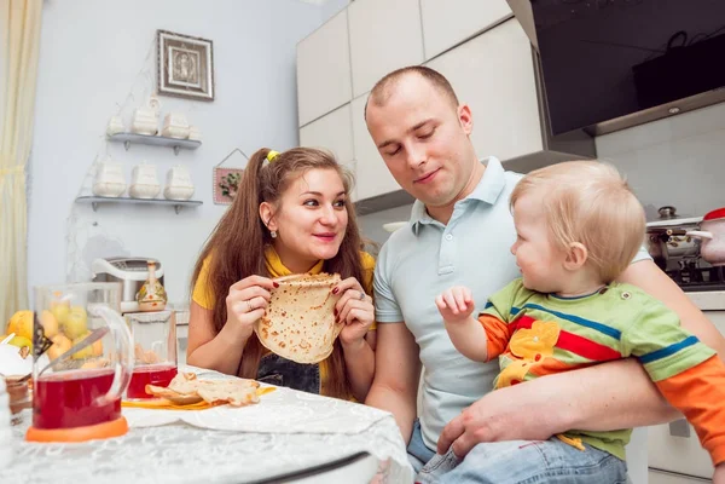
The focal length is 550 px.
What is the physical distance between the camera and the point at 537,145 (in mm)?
2283

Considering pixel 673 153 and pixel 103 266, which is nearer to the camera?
pixel 673 153

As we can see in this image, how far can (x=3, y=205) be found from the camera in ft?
9.11

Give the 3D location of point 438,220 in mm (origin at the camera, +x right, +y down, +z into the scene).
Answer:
(185, -52, 1351)

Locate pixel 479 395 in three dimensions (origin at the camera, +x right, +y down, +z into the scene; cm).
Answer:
(25, 32, 116)

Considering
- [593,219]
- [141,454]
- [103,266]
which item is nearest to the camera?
[141,454]

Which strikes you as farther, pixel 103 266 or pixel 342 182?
pixel 103 266

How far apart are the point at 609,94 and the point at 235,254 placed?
4.94 feet

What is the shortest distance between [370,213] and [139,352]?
286cm

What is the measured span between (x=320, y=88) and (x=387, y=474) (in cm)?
324

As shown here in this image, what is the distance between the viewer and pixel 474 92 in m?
2.53

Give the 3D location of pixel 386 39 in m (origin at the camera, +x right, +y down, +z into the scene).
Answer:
(0.13, -1.13, 3.07)

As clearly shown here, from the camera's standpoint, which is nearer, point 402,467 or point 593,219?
point 402,467

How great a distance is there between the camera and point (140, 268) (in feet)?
9.48

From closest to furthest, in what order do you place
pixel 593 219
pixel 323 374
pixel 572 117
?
pixel 593 219
pixel 323 374
pixel 572 117

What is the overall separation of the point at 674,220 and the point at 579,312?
1015mm

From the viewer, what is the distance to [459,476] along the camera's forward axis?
860mm

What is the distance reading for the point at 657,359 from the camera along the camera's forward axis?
863mm

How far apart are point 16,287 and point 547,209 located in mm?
2720

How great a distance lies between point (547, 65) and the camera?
216 cm

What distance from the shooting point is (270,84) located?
12.6 ft

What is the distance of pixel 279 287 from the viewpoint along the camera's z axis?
1251mm

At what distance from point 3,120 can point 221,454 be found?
118 inches
